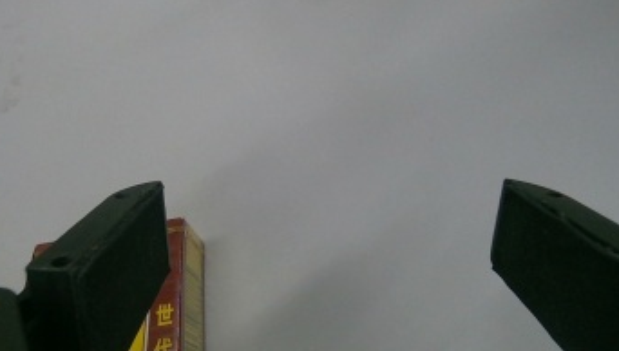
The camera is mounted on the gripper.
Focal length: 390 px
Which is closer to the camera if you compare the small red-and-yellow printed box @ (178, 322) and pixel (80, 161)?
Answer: small red-and-yellow printed box @ (178, 322)
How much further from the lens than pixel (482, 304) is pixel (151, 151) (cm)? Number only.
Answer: 5.6
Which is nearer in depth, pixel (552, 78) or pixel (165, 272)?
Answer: pixel (165, 272)
